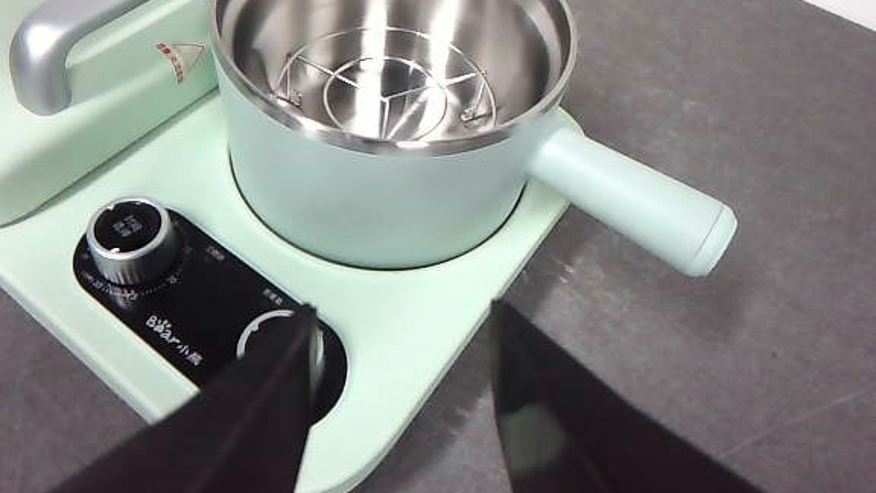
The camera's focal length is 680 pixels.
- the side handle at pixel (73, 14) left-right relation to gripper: left
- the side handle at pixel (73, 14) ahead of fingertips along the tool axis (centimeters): 18.7
